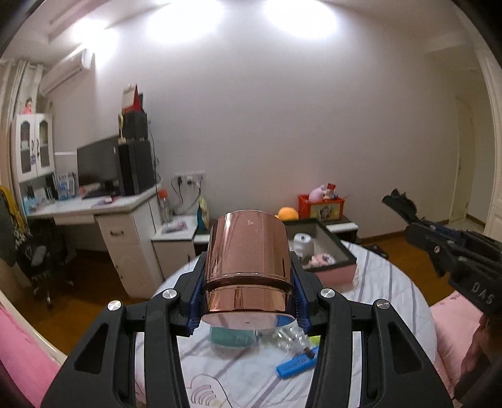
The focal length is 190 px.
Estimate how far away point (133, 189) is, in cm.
112.1
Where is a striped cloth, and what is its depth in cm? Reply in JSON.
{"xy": [253, 368], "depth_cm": 19.1}
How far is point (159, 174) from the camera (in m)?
1.43
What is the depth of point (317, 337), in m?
0.23
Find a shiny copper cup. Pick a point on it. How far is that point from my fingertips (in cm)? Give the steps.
Where the fingertips would meet: at (245, 256), depth ≈ 13.1 cm
Shiny copper cup: at (248, 288), depth ≈ 7.4 cm
Ahead = object depth - fingertip depth = 7.4 - 13.1 = -5.7 cm
Right of the fingertips ≈ 0.1 cm
Down from the fingertips ≈ -0.1 cm
Total distance = sqrt(ahead^2 + right^2 + down^2) = sqrt((-5.7)^2 + 0.1^2 + (-0.1)^2) = 5.7 cm
